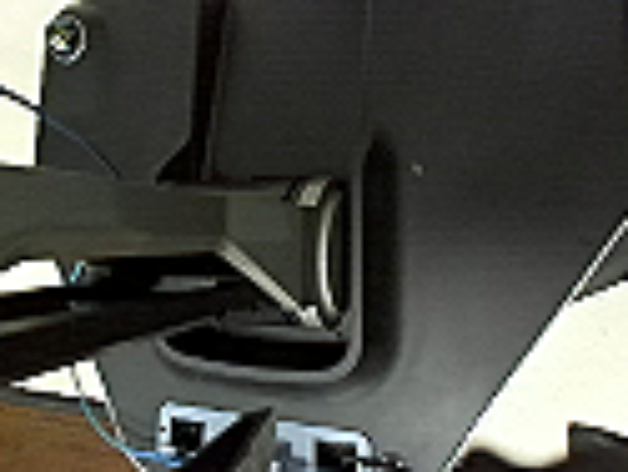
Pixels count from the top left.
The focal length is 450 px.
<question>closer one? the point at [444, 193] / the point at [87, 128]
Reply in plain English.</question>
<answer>Of the point at [444, 193] and the point at [87, 128], the lower depth value goes to the point at [444, 193].</answer>
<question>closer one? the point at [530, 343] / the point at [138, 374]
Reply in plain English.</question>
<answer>Of the point at [530, 343] and the point at [138, 374], the lower depth value goes to the point at [530, 343].</answer>
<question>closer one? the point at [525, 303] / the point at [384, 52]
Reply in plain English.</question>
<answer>Of the point at [525, 303] and the point at [384, 52], the lower depth value goes to the point at [525, 303].</answer>
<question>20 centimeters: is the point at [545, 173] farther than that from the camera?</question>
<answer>yes</answer>
